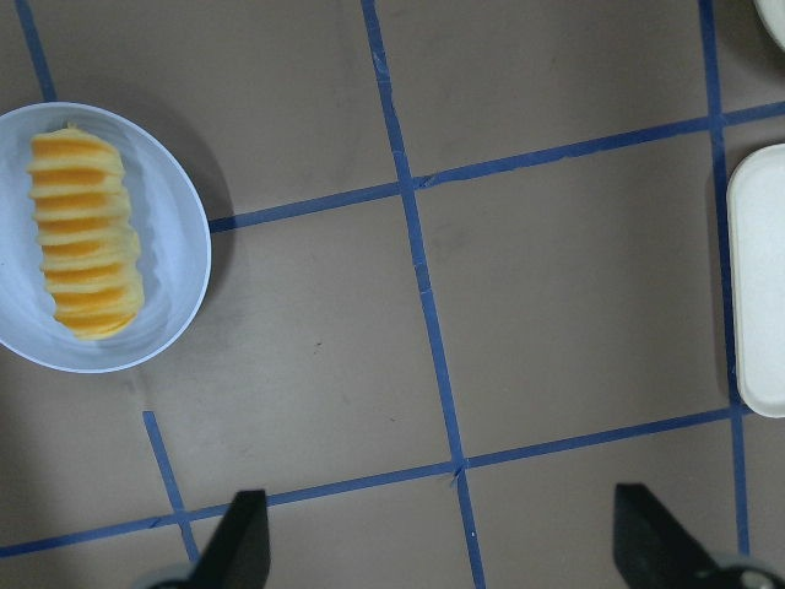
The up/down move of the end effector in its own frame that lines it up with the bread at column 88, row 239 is 69 millimeters up.
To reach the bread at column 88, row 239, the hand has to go left.
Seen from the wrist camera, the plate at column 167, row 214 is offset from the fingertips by 187 millimeters to the left.
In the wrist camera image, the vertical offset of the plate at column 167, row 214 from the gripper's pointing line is 88 millimeters up.
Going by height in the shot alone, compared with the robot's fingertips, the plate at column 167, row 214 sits higher.
